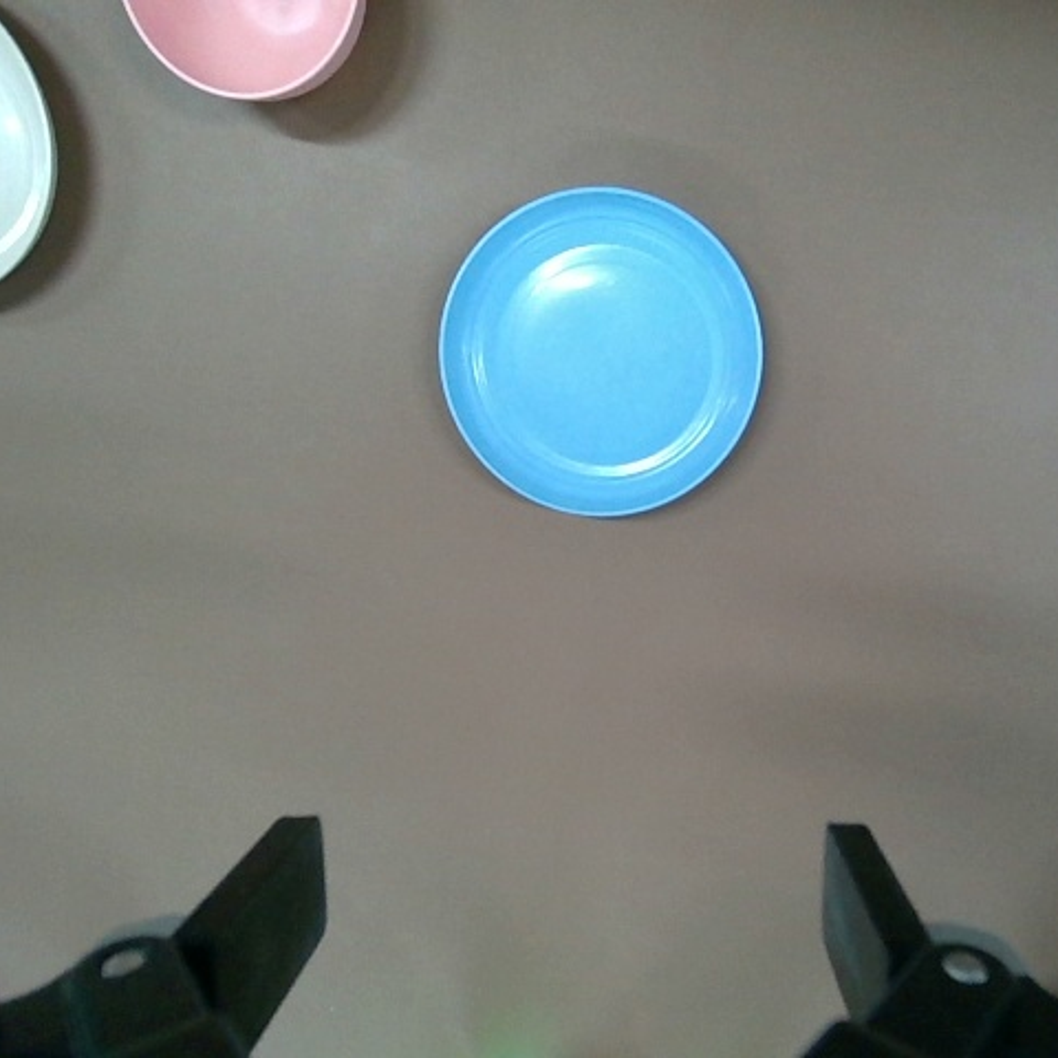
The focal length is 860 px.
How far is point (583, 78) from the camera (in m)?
0.51
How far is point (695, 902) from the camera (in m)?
0.63
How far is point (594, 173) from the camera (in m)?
0.52
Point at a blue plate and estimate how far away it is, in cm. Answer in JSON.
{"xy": [600, 353], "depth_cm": 54.0}
